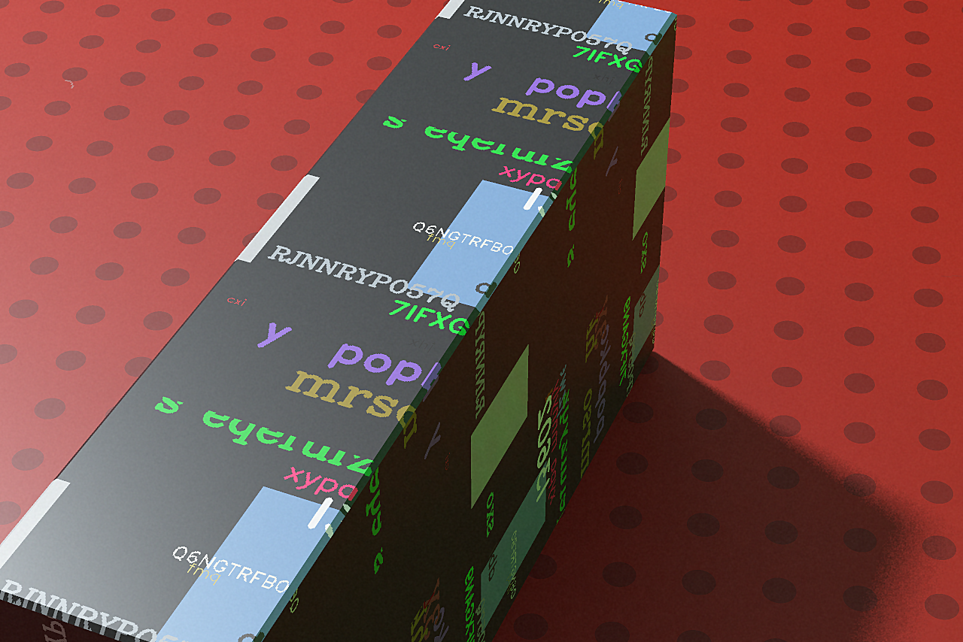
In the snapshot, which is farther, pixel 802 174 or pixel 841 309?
pixel 802 174

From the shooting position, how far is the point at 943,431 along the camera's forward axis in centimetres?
40.9

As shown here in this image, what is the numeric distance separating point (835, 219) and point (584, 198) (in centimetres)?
12.9

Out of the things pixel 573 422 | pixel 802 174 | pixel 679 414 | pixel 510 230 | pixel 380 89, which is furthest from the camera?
pixel 802 174

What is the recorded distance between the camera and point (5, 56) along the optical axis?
1.683 ft

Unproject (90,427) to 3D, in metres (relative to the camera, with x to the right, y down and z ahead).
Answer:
(-0.078, 0.021, 0.411)

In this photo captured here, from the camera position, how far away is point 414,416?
29.5 cm

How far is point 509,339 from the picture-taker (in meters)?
0.329

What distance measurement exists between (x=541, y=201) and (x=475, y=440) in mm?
40

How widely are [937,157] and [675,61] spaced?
0.071m

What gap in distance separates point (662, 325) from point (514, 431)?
9.6cm

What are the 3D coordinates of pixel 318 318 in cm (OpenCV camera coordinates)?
(-2.5, 0.0, 30.9)

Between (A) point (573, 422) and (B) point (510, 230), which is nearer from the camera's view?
(B) point (510, 230)

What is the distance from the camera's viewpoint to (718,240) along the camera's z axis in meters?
0.456

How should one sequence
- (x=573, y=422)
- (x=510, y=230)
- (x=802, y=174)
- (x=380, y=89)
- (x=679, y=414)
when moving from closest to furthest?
(x=510, y=230) → (x=380, y=89) → (x=573, y=422) → (x=679, y=414) → (x=802, y=174)

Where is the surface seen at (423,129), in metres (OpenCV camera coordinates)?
(-0.010, -0.032, 0.346)

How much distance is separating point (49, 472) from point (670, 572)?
12.3cm

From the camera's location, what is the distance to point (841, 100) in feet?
1.632

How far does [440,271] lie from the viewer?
1.041ft

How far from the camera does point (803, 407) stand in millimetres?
415

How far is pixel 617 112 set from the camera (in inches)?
13.93

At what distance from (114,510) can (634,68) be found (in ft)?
0.434
